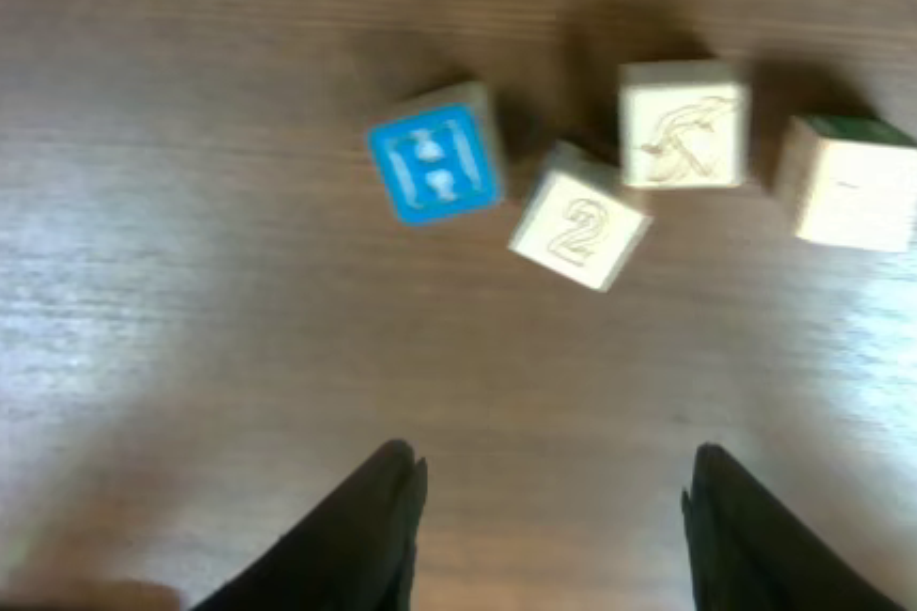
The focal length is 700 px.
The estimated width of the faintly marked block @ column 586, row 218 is 3.4 cm.
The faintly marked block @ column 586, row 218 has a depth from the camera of 21.0 cm.
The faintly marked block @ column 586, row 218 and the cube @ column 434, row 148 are 5.1 cm apart.
